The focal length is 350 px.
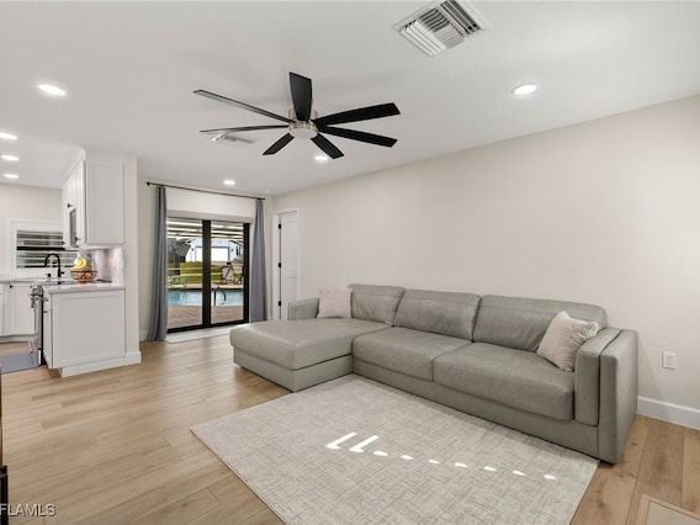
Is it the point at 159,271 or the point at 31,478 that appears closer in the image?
the point at 31,478

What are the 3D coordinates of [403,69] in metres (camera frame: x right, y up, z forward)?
(0.36, 1.27, 2.28)

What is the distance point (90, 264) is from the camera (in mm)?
5577

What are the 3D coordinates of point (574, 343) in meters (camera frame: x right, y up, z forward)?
(1.68, -0.60, 2.52)

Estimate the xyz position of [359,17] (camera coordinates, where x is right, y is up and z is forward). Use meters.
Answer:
(0.05, 1.27, 1.80)

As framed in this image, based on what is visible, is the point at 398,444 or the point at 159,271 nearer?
the point at 398,444

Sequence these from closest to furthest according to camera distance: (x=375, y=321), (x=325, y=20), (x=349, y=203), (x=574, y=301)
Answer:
(x=325, y=20)
(x=574, y=301)
(x=375, y=321)
(x=349, y=203)

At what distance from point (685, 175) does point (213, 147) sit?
4.33 metres

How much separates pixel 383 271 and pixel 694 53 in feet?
11.7

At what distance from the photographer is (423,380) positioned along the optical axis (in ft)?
10.2

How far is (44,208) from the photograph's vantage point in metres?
6.21

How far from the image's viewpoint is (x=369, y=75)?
92.7 inches

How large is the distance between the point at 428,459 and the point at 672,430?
1936 millimetres

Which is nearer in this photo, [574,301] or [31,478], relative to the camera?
[31,478]

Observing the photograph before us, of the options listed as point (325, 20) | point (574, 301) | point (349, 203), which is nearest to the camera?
point (325, 20)

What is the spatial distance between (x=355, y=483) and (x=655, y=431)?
2307 millimetres

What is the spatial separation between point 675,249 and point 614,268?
16.6 inches

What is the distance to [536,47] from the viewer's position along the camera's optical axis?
201 centimetres

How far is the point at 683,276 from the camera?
102 inches

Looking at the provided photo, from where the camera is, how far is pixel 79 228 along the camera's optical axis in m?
4.35

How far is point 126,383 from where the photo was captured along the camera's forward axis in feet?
12.1

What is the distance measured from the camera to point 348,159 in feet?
14.5

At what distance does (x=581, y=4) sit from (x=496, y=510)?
261 cm
